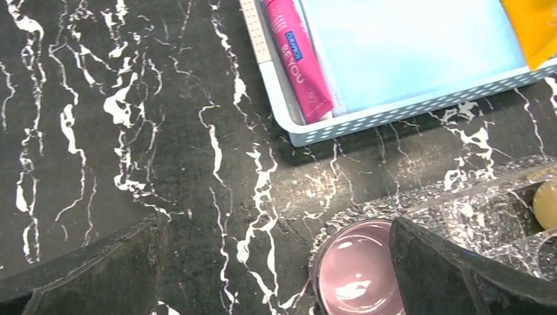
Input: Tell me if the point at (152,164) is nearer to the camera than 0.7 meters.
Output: Yes
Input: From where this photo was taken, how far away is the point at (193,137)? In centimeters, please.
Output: 38.3 centimeters from the camera.
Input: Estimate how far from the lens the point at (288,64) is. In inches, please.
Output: The point at (288,64) sits about 14.7 inches away.
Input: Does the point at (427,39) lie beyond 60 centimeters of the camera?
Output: No
